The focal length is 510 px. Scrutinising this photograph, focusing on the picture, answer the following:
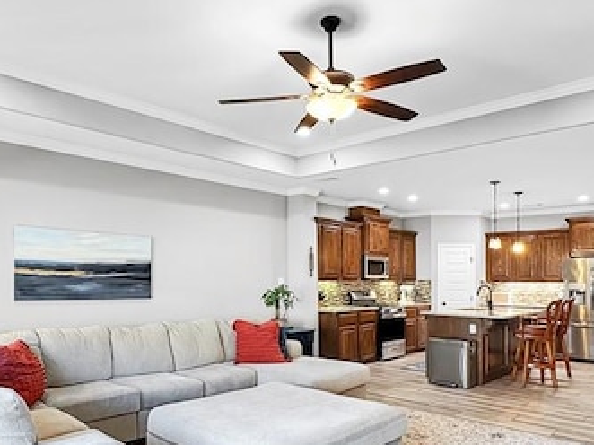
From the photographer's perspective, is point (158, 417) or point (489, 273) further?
point (489, 273)

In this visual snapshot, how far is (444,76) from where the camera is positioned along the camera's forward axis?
3.90m

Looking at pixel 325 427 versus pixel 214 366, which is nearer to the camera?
pixel 325 427

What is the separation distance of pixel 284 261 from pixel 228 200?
4.23 ft

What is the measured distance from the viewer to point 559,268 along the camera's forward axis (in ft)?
29.8

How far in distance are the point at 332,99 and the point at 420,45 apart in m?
0.82

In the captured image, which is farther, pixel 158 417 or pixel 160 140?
pixel 160 140

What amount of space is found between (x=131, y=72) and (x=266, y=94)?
105 cm

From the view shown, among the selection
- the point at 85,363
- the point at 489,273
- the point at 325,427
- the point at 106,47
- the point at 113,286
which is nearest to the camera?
the point at 325,427

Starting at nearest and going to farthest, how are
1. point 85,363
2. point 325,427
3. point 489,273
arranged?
point 325,427
point 85,363
point 489,273

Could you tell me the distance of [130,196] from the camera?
17.6 ft

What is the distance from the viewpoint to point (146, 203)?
18.0 ft

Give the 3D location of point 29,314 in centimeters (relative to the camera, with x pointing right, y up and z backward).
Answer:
(-245, -85, -449)

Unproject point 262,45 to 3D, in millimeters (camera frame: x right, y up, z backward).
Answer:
(-229, 1117, -3367)

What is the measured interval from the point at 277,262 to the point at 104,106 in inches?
134

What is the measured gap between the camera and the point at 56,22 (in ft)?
10.0

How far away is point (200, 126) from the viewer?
193 inches

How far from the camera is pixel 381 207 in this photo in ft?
29.2

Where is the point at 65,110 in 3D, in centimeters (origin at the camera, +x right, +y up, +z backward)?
(-184, 87, -403)

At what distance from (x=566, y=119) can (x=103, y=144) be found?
154 inches

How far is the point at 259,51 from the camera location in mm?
3441

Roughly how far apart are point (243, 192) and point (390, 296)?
4.12 metres

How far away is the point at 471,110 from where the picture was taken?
460 centimetres
